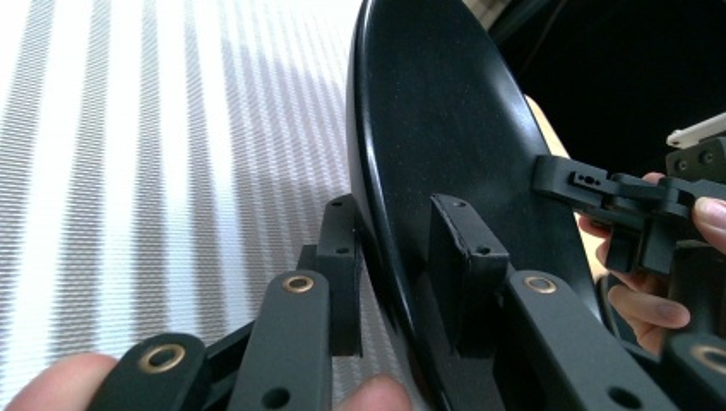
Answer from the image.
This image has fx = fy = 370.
camera depth of the surface at (103, 28) (cm) = 19
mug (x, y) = not in this picture
direct distance the plate located at (446, 129)–the surface at (223, 65) (cm) = 15
the surface at (98, 293) distance to camera (cm) = 13
